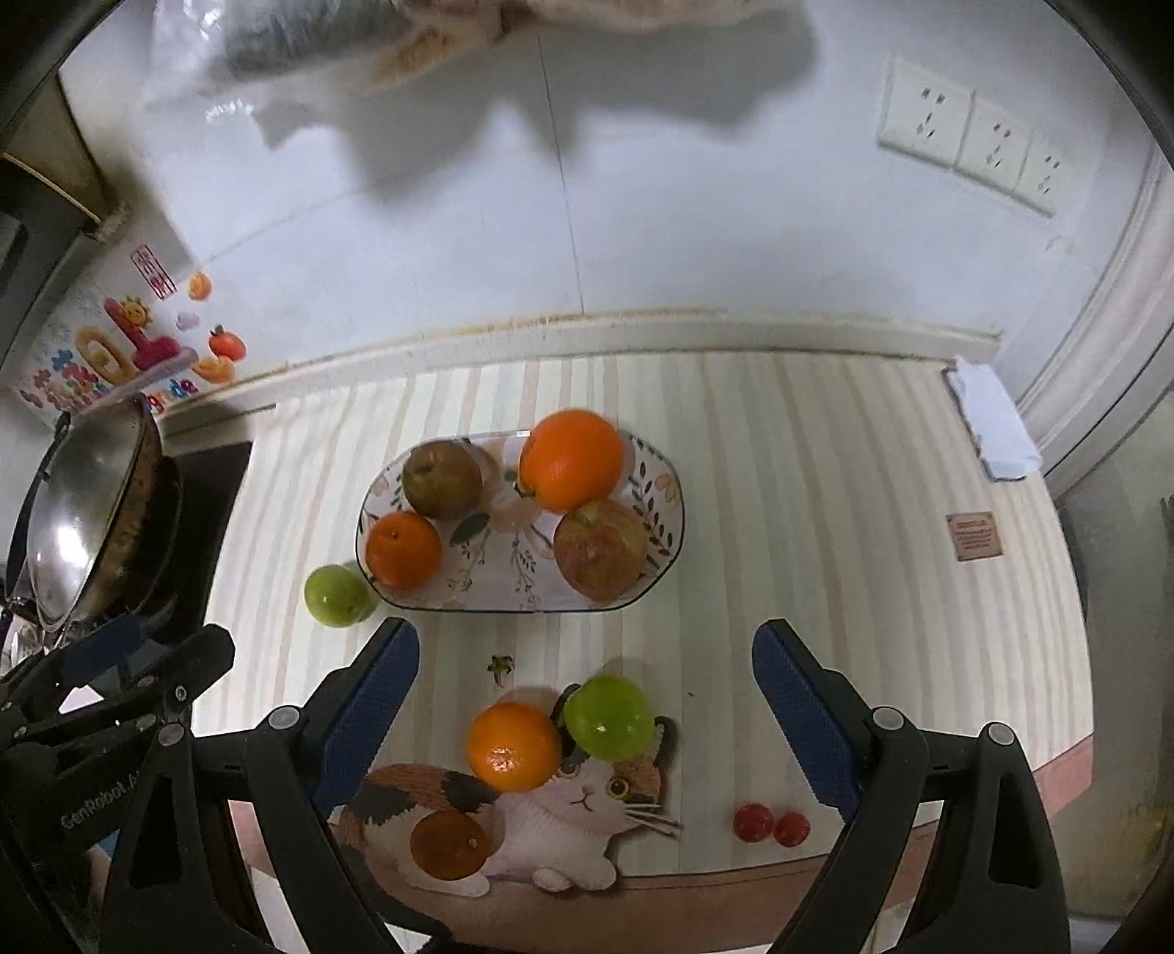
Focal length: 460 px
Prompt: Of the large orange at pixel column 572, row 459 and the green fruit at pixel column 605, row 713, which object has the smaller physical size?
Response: green fruit

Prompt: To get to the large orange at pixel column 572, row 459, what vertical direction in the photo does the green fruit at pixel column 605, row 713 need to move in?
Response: up

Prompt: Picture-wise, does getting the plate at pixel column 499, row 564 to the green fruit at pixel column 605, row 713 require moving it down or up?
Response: down

